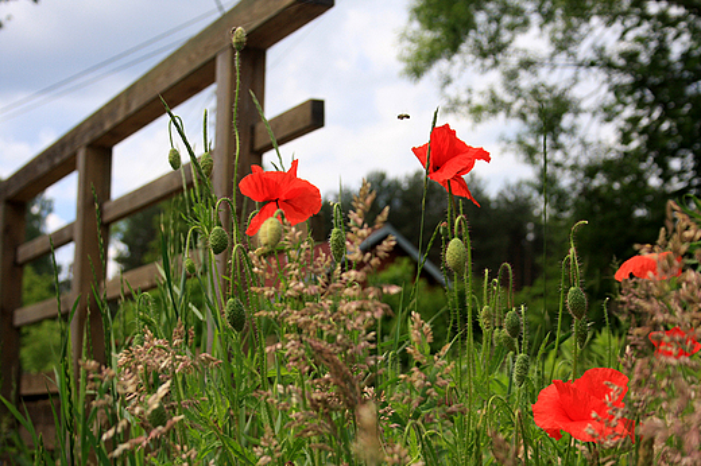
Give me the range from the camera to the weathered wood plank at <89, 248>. 12.6 feet
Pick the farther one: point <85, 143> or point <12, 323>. point <12, 323>
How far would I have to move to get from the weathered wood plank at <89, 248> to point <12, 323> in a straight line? 4.0 feet
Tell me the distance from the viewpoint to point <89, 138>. 12.7 feet
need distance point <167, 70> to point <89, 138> 2.3 feet
